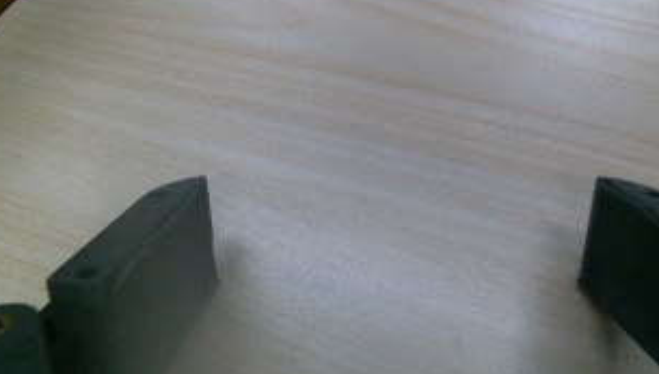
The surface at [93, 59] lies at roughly 137 mm from the camera.
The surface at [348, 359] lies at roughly 97 mm from the camera.
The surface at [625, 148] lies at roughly 115 mm from the camera.
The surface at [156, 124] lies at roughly 125 mm from the camera.
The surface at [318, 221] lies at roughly 111 mm from the camera.
